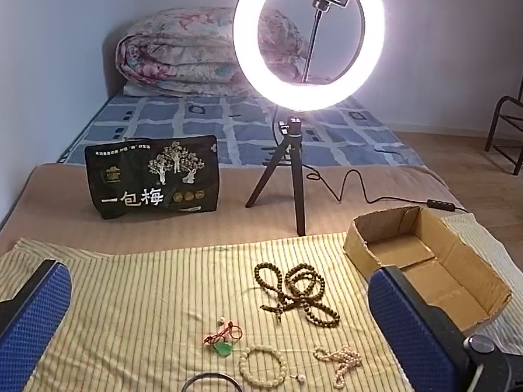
Query: Relative to the cardboard box at (411, 238), is steering to the left a move away from or toward it?
1) away from 2) toward
Result: 1
Query: If a marble started at the black snack bag at (135, 172) and rolled straight toward the left edge of the photo, would it cross the photo's centre line?
1) yes 2) no
Result: 2
